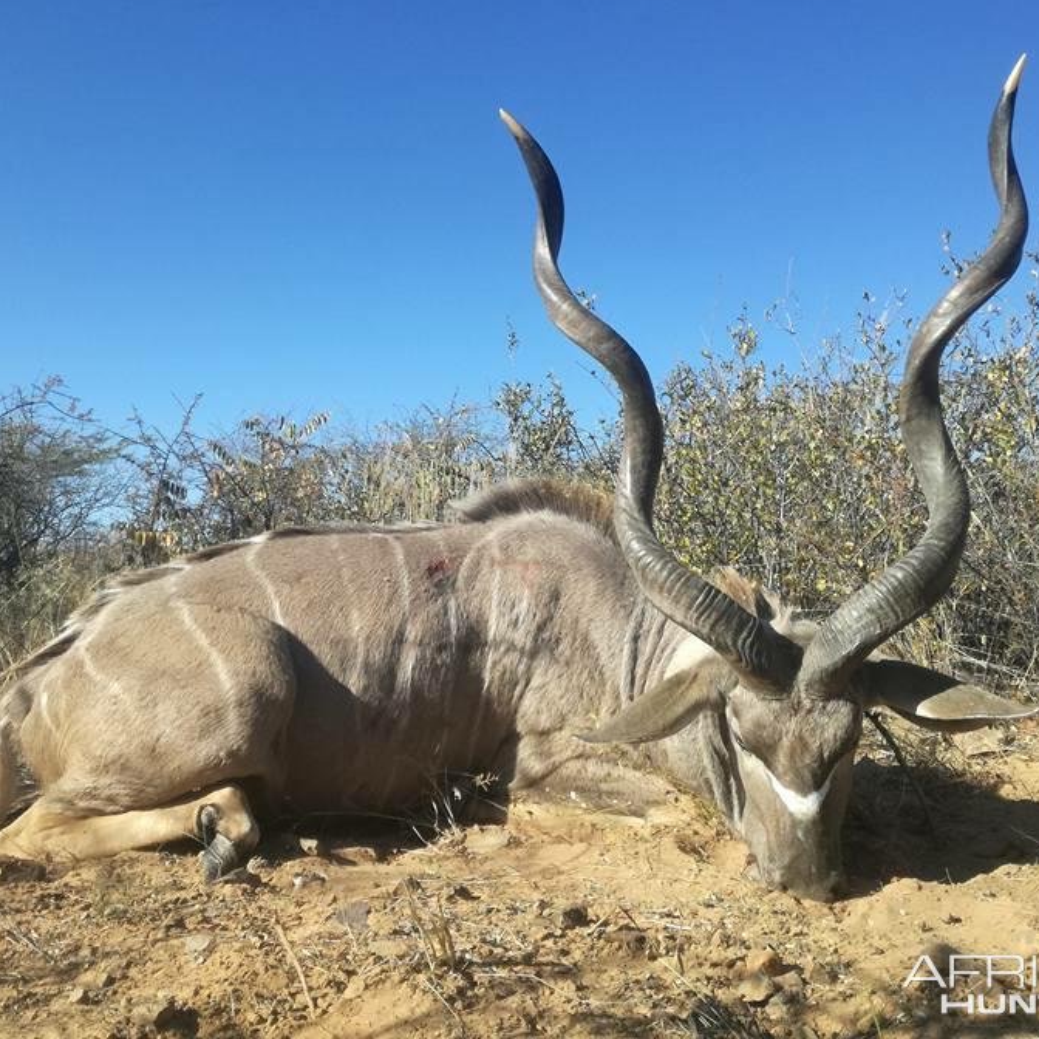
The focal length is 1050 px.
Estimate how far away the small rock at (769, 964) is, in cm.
220.5
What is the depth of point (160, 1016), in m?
2.051
